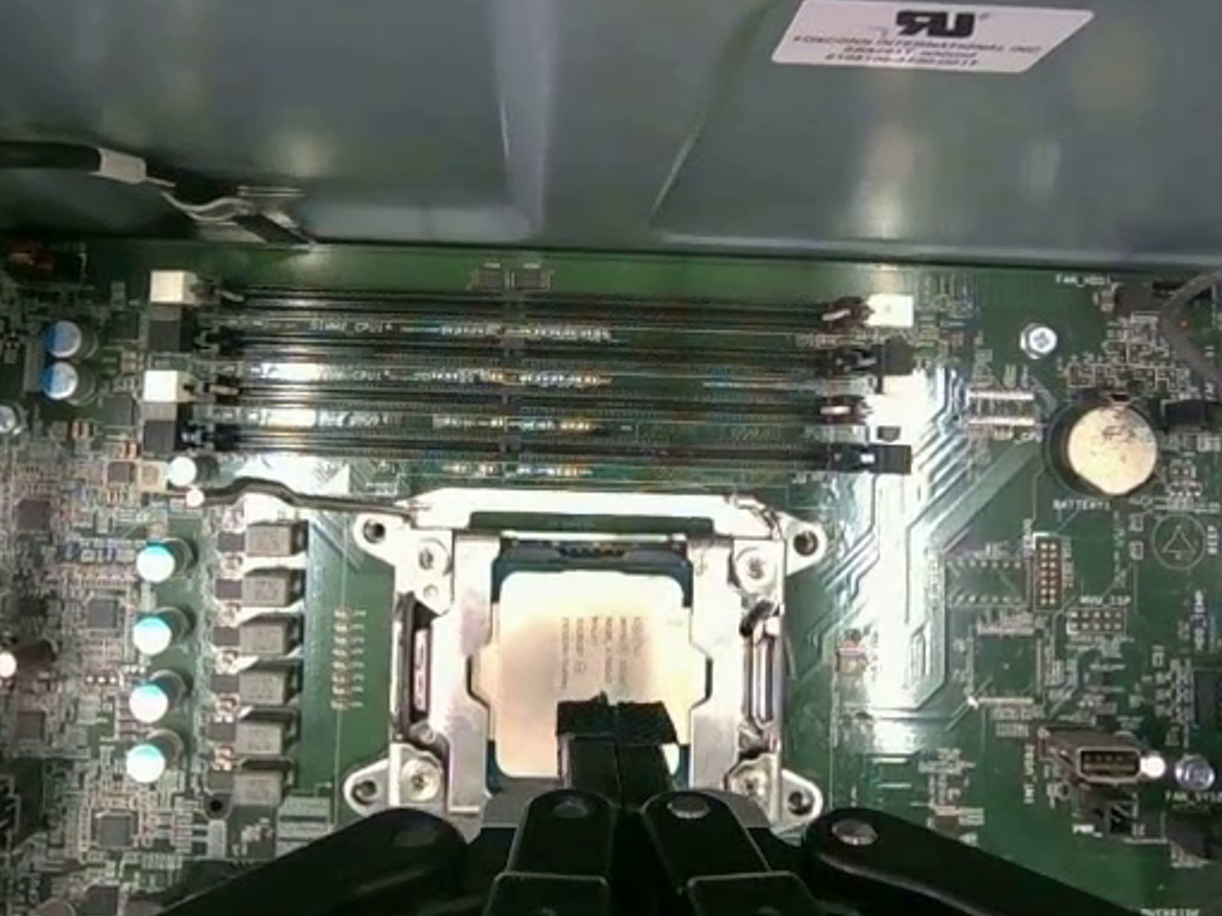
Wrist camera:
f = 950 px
1. how wide is the coin battery, more than 1 centimetre? (Y/N)
Y.
2. For this image, determine the depth of the cpu.
Approx. 20.0 centimetres.
3. The coin battery — depth?
Approx. 20.7 centimetres.
